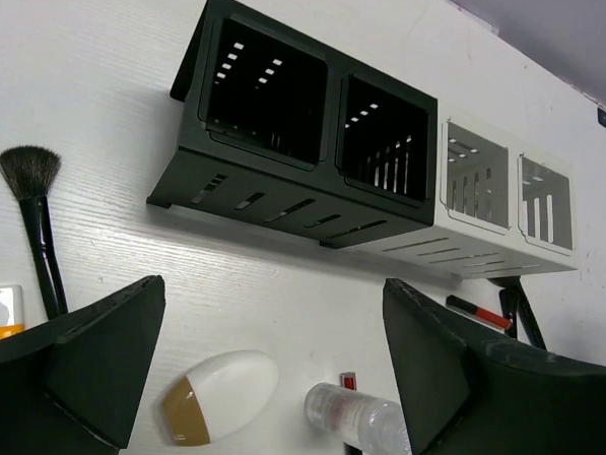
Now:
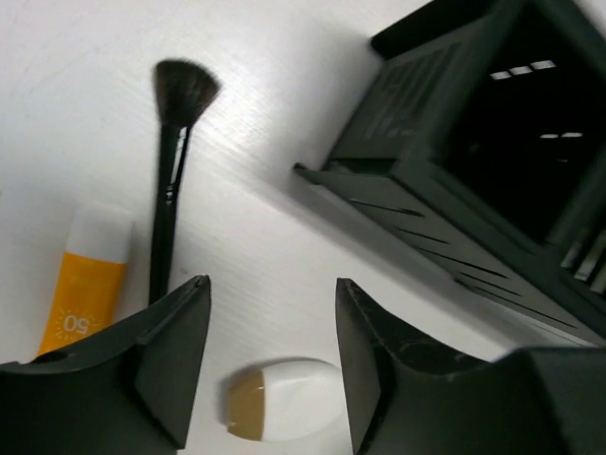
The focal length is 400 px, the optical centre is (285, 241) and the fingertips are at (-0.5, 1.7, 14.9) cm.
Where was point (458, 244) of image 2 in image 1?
[266, 188]
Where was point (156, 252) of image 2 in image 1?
[48, 299]
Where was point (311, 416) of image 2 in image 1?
[246, 400]
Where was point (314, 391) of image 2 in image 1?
[238, 376]
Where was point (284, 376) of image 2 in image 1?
[207, 373]
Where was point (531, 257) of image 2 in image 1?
[311, 173]
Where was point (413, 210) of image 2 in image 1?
[218, 174]
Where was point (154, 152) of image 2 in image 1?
[19, 226]
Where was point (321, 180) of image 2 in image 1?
[166, 197]
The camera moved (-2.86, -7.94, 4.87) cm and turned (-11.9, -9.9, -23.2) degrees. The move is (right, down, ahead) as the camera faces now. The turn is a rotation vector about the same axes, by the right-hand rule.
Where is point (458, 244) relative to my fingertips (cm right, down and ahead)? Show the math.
Same point in image 1: (266, 188)
Lens distortion: small
With the camera's turn undone = (266, 188) rotated by (11.9, 9.9, 23.2) degrees = (376, 112)
Shift in y = 112 − 244 = -132 px
Pixels from centre = 112 − 241 = -129 px
Depth = (focal length × move down − pixels from centre × move ahead) ÷ shift = (400 × (-7.94) − (-129) × 4.87) ÷ (-132) = (-3176 − (-628.23)) ÷ (-132) = -2547.77 ÷ (-132) = 19.3 cm
Right of the camera = (x − centre x) × depth ÷ focal length = (458 − 285) × 19.3 ÷ 400 = 8.3 cm
Down from the camera = (y − centre y) × depth ÷ focal length = (244 − 241) × 19.3 ÷ 400 = 0.1 cm
From the fingertips = (right, down, depth) − fingertips = (8.3, 0.1, 19.3) − (-0.5, 1.7, 14.9) = (8.8, -1.6, 4.4) cm
Between the fingers? no
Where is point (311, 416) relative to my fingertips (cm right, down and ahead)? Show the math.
Same point in image 1: (246, 400)
Lens distortion: small
With the camera's turn undone = (246, 400) rotated by (11.9, 9.9, 23.2) degrees = (274, 298)
Shift in y = 298 − 416 = -118 px
Pixels from centre = 298 − 241 = 57 px
Depth = (focal length × move down − pixels from centre × move ahead) ÷ shift = (400 × (-7.94) − 57 × 4.87) ÷ (-118) = (-3176 − 277.59) ÷ (-118) = -3453.59 ÷ (-118) = 29.3 cm
Right of the camera = (x − centre x) × depth ÷ focal length = (311 − 285) × 29.3 ÷ 400 = 1.9 cm
Down from the camera = (y − centre y) × depth ÷ focal length = (416 − 241) × 29.3 ÷ 400 = 12.8 cm
From the fingertips = (right, down, depth) − fingertips = (1.9, 12.8, 29.3) − (-0.5, 1.7, 14.9) = (2.4, 11.1, 14.4) cm
Between the fingers? no
